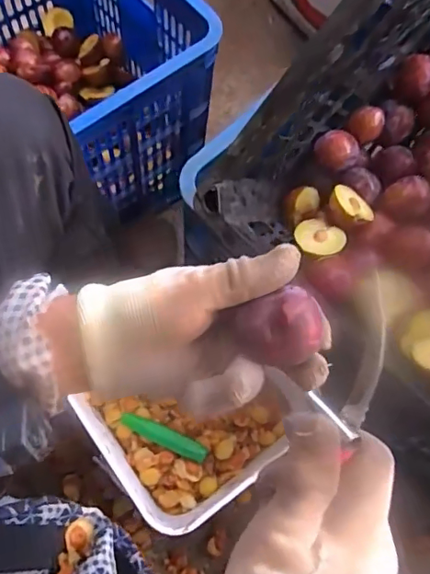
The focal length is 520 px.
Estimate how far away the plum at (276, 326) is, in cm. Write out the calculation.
Edge pixels: (228, 326), (323, 326)
Actual size ≈ 5.4 cm
Size in the image = 323 - 228 = 95 px
Depth = focal length * actual size / size in the image = 520 * 5.4 / 95 = 29.6 cm
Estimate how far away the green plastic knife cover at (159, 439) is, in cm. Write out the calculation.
Edge pixels: (120, 416), (206, 457)
Actual size ≈ 11.2 cm
Size in the image = sqrt((206 - 120)^2 + (457 - 416)^2) = 95 px
Depth = focal length * actual size / size in the image = 520 * 11.2 / 95 = 61.3 cm
